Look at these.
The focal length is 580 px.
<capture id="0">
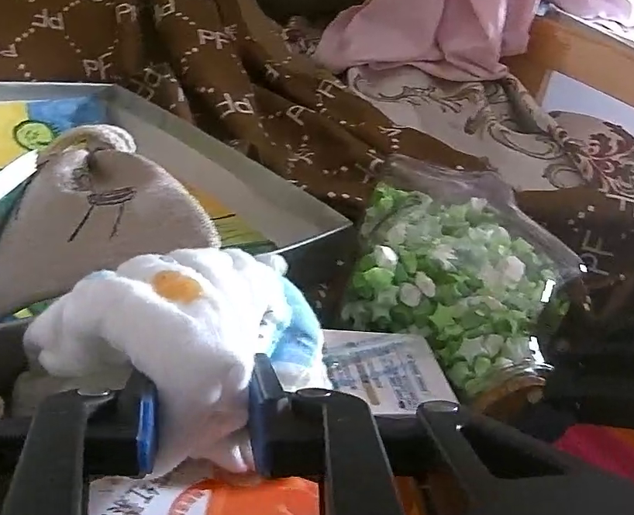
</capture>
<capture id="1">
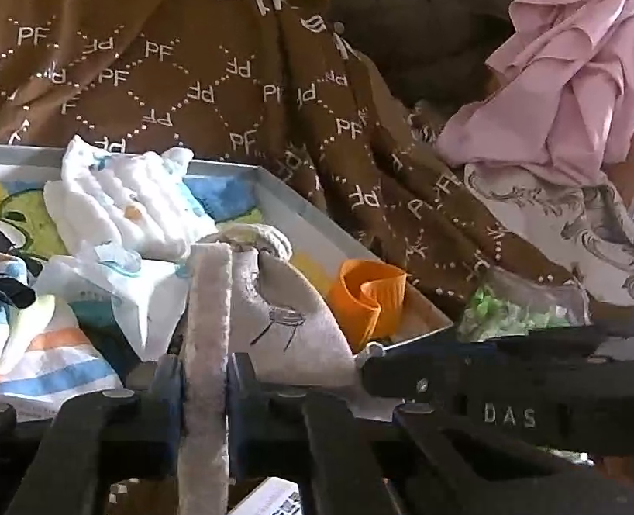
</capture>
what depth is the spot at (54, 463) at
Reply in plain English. The depth is 7.2 cm.
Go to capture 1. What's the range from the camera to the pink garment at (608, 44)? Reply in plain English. Somewhere near 62.7 cm.
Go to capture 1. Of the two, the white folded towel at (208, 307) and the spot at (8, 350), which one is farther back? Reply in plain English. the spot at (8, 350)
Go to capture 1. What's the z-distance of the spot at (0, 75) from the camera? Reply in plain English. I'd estimate 46.2 cm.
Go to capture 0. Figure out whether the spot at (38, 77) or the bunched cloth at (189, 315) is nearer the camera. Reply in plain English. Closer: the bunched cloth at (189, 315)
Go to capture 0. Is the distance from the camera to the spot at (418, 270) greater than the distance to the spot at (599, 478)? yep
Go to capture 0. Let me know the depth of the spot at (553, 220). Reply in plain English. It's 39.3 cm away.
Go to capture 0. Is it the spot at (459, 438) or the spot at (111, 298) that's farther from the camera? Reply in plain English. The spot at (111, 298) is the farther one.
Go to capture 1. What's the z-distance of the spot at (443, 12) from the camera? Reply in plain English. I'd say 82.8 cm.
